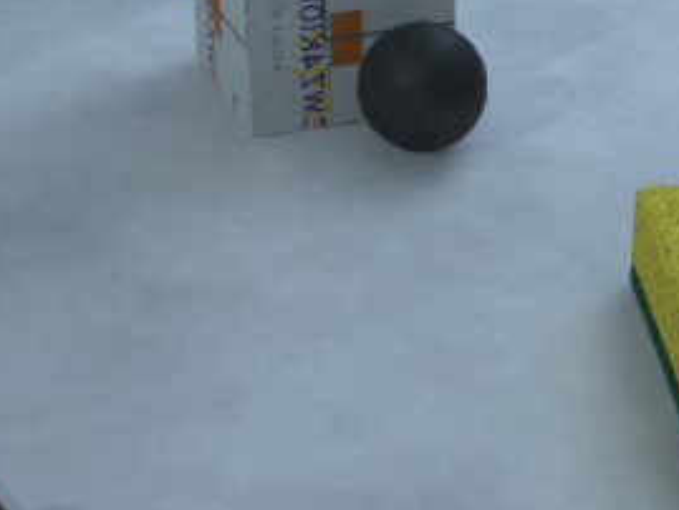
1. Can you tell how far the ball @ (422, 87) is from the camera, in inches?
18.7 inches
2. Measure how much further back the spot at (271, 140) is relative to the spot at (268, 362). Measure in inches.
4.4 inches
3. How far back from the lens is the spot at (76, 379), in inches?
15.5 inches
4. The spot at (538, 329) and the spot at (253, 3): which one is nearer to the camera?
the spot at (538, 329)
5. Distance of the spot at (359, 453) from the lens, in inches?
14.3 inches
